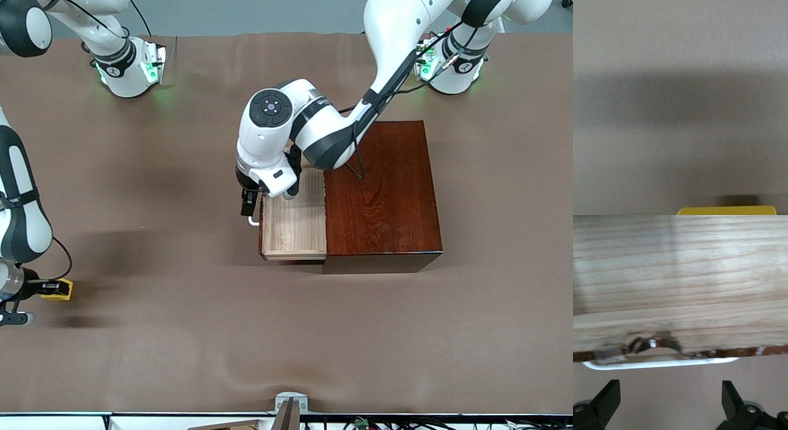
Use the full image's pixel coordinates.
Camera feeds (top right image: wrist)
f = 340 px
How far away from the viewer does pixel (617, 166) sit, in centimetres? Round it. 20 centimetres
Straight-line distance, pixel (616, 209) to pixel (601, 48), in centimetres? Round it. 9 centimetres
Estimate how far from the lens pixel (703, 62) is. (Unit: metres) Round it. 0.18 metres
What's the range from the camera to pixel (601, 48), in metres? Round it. 0.19 metres
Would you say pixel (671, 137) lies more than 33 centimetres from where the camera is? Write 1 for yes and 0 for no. 0
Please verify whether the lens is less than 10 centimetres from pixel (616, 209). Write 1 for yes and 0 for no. 0
